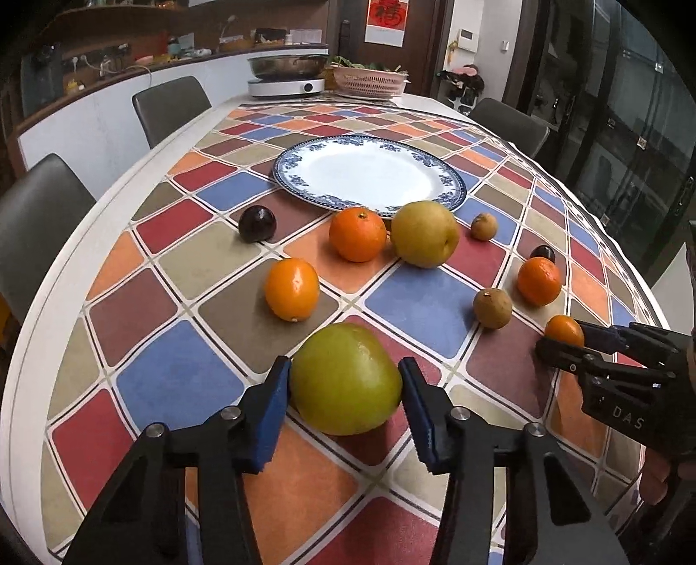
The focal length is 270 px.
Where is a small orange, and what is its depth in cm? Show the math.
Position in the image: (291, 289)
Endpoints: (292, 257), (292, 321)
Span in the image = 321 − 257 = 64 px
Physical span ≈ 3.6 cm
Depth = focal length × physical span ÷ span in the image = 270 × 3.6 ÷ 64 = 15.2 cm
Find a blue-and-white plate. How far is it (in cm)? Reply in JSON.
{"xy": [342, 171], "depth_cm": 28.0}
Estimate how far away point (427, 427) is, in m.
0.074
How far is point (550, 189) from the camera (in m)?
0.383
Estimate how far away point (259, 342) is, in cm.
14.5
